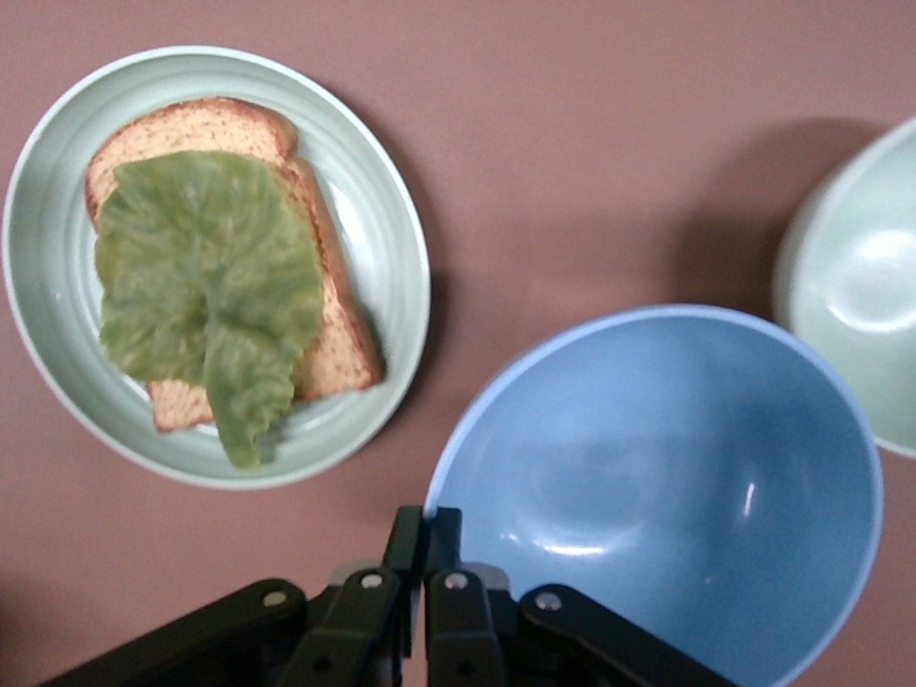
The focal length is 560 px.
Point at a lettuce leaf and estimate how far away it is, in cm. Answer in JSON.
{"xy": [208, 268], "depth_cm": 24.2}
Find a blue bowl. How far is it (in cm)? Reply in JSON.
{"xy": [673, 461], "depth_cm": 19.6}
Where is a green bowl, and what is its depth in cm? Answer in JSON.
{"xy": [845, 279], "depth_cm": 24.1}
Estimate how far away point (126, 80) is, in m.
0.24
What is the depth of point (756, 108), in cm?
24.0
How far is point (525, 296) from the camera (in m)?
0.27
